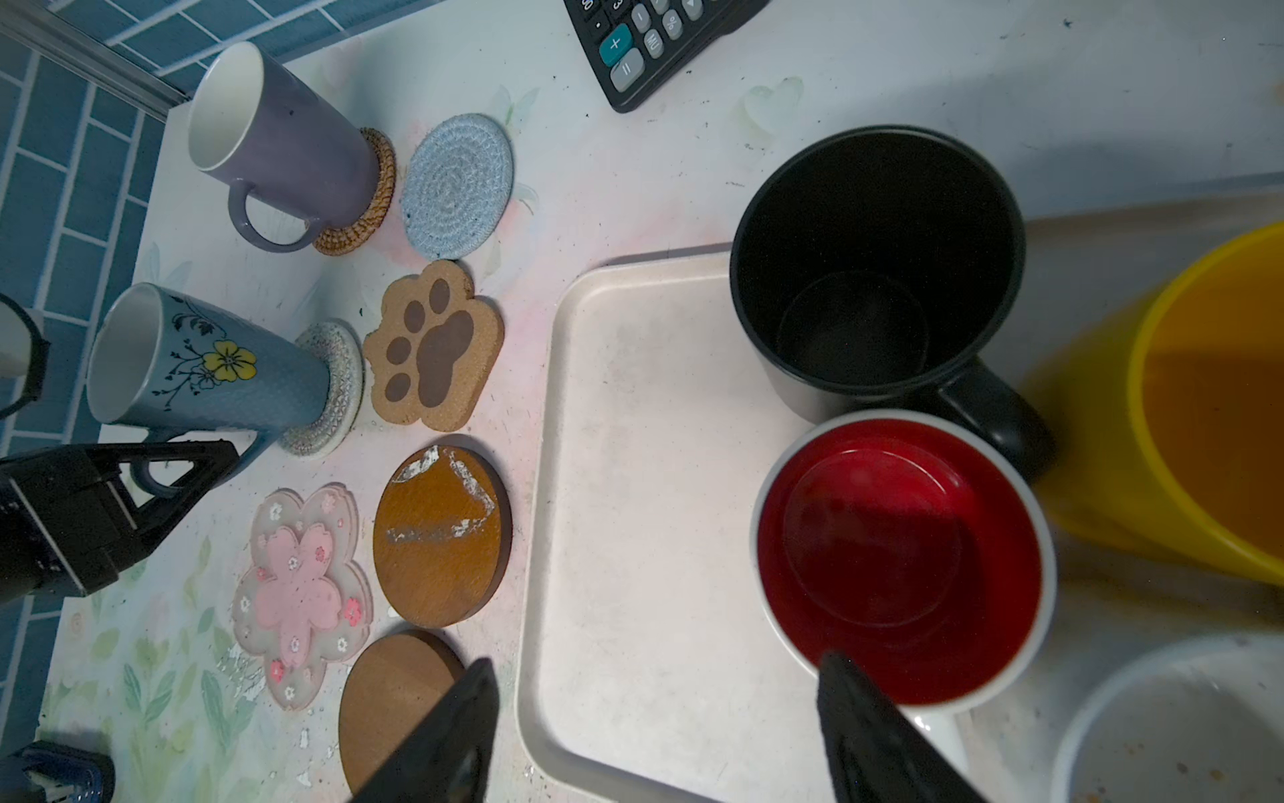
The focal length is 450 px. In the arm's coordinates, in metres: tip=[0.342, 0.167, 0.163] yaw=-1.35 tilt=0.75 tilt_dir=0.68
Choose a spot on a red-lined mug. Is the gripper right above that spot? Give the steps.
Red-lined mug: pixel (897, 549)
Where the gripper would land: (758, 582)
Gap right in the picture: about 0.063 m
Gap up in the picture: about 0.017 m
Picture right, in the arm's axes = (cos(yaw), sin(yaw)) = (cos(-1.35), sin(-1.35)) = (0.219, -0.976)
Picture up, in the arm's axes = (-sin(yaw), cos(yaw)) = (0.976, 0.219)
Move = gap right * picture right + gap up * picture up = 0.063 * (0.219, -0.976) + 0.017 * (0.976, 0.219) = (0.030, -0.058) m
Target = tip + move = (0.342, 0.167) + (0.030, -0.058) = (0.372, 0.109) m
Length of the move = sqrt(0.030^2 + (-0.058)^2) = 0.065 m
Lined up (within 0.02 m)? 0.065 >= 0.02, so no
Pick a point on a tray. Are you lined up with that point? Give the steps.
Tray: pixel (626, 487)
Where the gripper would land: (758, 582)
Gap right in the picture: about -0.072 m
Gap up in the picture: about 0.046 m
Picture right, in the arm's axes = (cos(yaw), sin(yaw)) = (cos(-1.35), sin(-1.35)) = (0.219, -0.976)
Picture up, in the arm's axes = (-sin(yaw), cos(yaw)) = (0.976, 0.219)
Move = gap right * picture right + gap up * picture up = -0.072 * (0.219, -0.976) + 0.046 * (0.976, 0.219) = (0.029, 0.080) m
Target = tip + move = (0.342, 0.167) + (0.029, 0.080) = (0.371, 0.247) m
Length of the move = sqrt(0.029^2 + 0.080^2) = 0.085 m
Lined up (within 0.02 m)? 0.085 >= 0.02, so no
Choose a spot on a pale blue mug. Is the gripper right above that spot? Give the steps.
Pale blue mug: pixel (201, 369)
Where the gripper would land: (758, 582)
Gap right in the picture: about -0.319 m
Gap up in the picture: about 0.115 m
Picture right, in the arm's axes = (cos(yaw), sin(yaw)) = (cos(-1.35), sin(-1.35)) = (0.219, -0.976)
Picture up, in the arm's axes = (-sin(yaw), cos(yaw)) = (0.976, 0.219)
Move = gap right * picture right + gap up * picture up = -0.319 * (0.219, -0.976) + 0.115 * (0.976, 0.219) = (0.042, 0.337) m
Target = tip + move = (0.342, 0.167) + (0.042, 0.337) = (0.384, 0.504) m
Length of the move = sqrt(0.042^2 + 0.337^2) = 0.340 m
Lined up (within 0.02 m)? 0.340 >= 0.02, so no
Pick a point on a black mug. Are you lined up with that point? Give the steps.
Black mug: pixel (875, 265)
Where the gripper would land: (758, 582)
Gap right in the picture: about 0.065 m
Gap up in the picture: about 0.140 m
Picture right, in the arm's axes = (cos(yaw), sin(yaw)) = (cos(-1.35), sin(-1.35)) = (0.219, -0.976)
Picture up, in the arm's axes = (-sin(yaw), cos(yaw)) = (0.976, 0.219)
Move = gap right * picture right + gap up * picture up = 0.065 * (0.219, -0.976) + 0.140 * (0.976, 0.219) = (0.151, -0.033) m
Target = tip + move = (0.342, 0.167) + (0.151, -0.033) = (0.493, 0.134) m
Length of the move = sqrt(0.151^2 + (-0.033)^2) = 0.155 m
Lined up (within 0.02 m)? 0.155 >= 0.02, so no
